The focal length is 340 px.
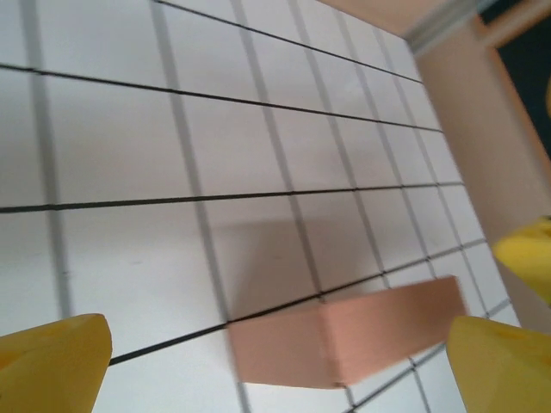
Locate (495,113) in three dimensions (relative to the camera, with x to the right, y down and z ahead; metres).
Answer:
(0.387, -0.166, 0.589)

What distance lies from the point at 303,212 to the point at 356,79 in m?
0.26

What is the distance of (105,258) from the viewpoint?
22.0 centimetres

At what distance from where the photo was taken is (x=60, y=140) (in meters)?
0.23

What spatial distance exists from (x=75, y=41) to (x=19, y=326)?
0.677ft

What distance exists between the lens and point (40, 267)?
19.9 centimetres

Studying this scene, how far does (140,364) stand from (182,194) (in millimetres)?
122

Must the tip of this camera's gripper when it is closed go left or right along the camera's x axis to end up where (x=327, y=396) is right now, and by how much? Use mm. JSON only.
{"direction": "right", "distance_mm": 43}

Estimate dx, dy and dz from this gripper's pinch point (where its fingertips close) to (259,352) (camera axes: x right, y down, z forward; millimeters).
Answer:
(-11, 60, 129)

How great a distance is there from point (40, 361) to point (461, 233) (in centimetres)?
55.6

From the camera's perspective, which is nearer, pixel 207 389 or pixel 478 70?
pixel 207 389

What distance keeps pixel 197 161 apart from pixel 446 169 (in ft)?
1.45

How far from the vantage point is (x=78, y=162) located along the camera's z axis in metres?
0.23

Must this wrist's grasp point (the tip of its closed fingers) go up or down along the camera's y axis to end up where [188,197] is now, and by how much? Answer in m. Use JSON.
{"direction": "up", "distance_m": 0.043}

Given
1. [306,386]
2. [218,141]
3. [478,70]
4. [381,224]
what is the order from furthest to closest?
1. [478,70]
2. [381,224]
3. [218,141]
4. [306,386]

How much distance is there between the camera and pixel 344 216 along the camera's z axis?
0.37 meters

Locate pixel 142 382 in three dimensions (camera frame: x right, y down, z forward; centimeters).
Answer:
(-8.1, 10.8, 20.9)

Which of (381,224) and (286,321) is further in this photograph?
(381,224)

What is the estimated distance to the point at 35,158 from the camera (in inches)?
8.51

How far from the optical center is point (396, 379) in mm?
333

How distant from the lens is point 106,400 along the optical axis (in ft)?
0.64

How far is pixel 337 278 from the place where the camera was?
0.33m

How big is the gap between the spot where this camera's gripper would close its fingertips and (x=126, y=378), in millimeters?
159

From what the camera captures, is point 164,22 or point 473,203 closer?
point 164,22

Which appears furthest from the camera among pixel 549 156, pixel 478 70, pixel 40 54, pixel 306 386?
pixel 478 70

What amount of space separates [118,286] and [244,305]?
94mm

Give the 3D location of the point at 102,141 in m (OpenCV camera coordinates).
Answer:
(-0.124, -0.048, 0.244)
